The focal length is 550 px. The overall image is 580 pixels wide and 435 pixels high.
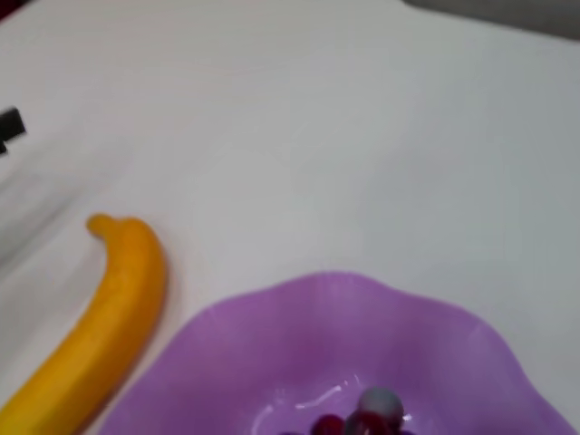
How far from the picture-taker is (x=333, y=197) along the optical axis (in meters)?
0.413

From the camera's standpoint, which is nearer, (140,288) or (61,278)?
(140,288)

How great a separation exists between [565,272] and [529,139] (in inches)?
4.81

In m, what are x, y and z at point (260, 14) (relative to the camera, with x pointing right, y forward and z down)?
(-0.039, 0.609, -0.225)

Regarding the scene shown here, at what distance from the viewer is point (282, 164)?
0.445 meters

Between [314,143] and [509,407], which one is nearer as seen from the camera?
[509,407]

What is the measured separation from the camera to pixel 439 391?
290 millimetres

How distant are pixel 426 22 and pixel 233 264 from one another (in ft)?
1.063

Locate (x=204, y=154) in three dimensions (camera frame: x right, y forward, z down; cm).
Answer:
(-7.8, 46.7, -5.5)

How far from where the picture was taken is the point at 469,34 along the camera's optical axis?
0.516 meters

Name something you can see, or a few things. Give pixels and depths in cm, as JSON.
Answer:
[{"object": "banana", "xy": [109, 318], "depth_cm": 32.6}, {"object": "plate", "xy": [272, 352], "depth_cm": 31.1}]

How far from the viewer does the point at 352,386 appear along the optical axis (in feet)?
1.031

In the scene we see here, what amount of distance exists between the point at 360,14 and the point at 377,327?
1.278ft

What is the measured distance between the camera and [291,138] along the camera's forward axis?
1.526 ft

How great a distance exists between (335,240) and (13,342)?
22.9 cm

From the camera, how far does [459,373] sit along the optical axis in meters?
0.279

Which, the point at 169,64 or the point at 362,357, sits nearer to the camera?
the point at 362,357

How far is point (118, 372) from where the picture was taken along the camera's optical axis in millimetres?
325
